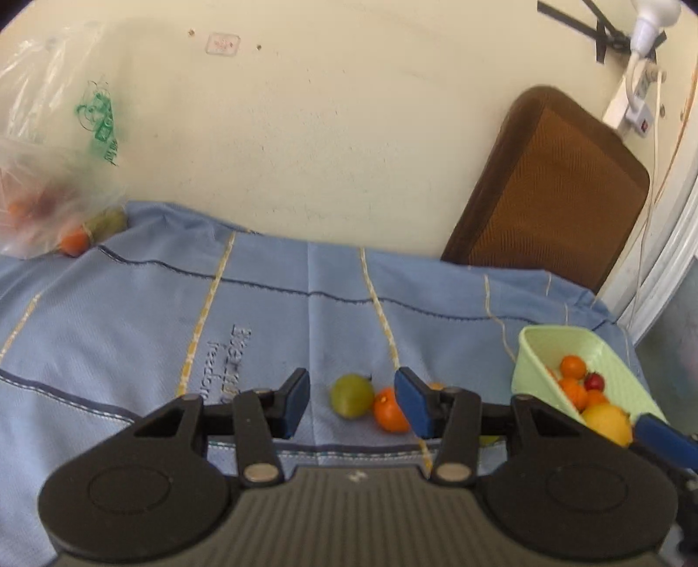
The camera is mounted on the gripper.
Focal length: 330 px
The depth of the tan fruit located at (607, 420) relative to the green tray located at (544, 345), from the camera's perspective: closer.
To get to the spot where the green fruit located at (352, 392) is, the tan fruit located at (607, 420) should go, by the camera's axes, 0.201 meters left, 0.039 meters up and 0.005 meters forward.
Which way the green tray located at (544, 345) moves to reach the green fruit located at (352, 392), left or right in the image: left.
